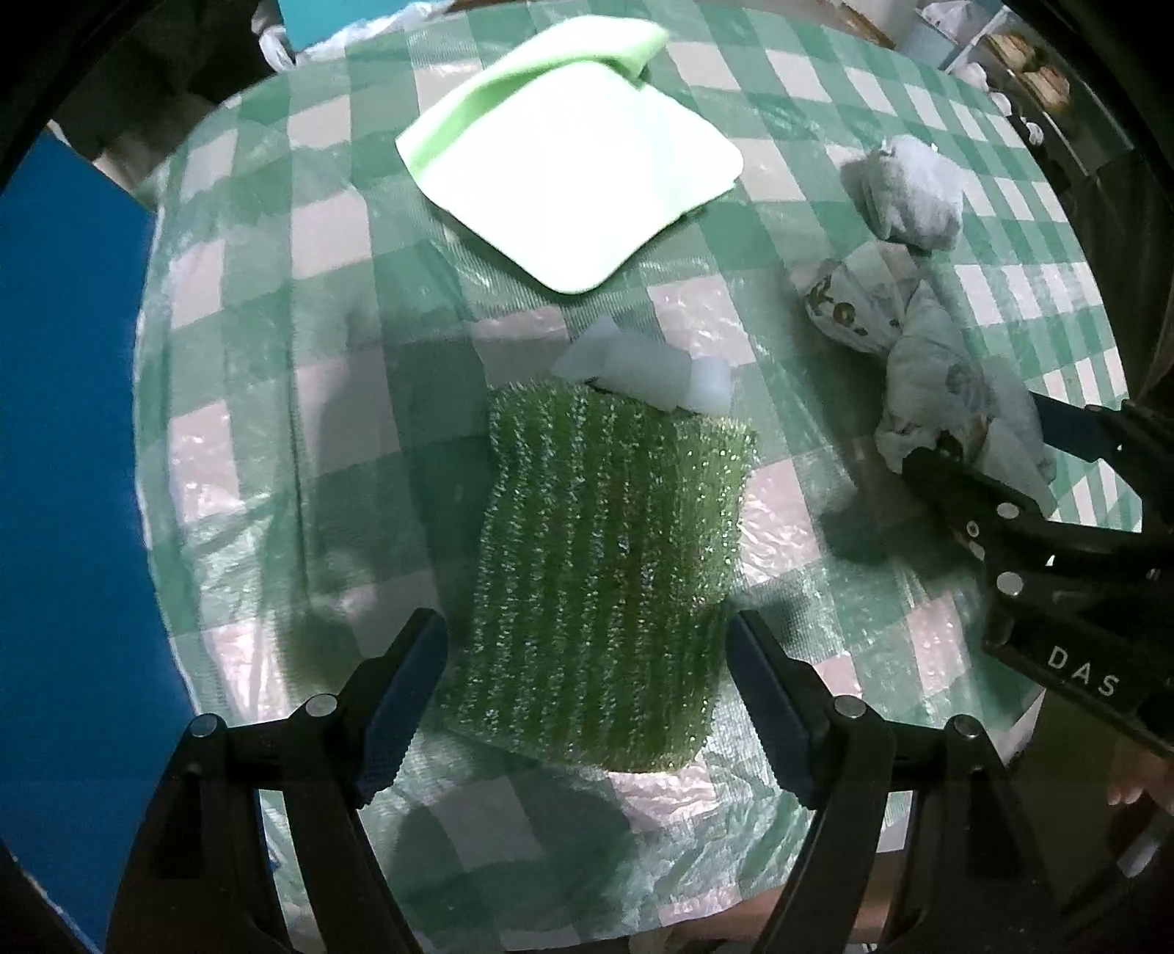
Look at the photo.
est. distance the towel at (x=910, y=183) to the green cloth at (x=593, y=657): 19.4 centimetres
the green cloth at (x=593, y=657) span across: 6.2 centimetres
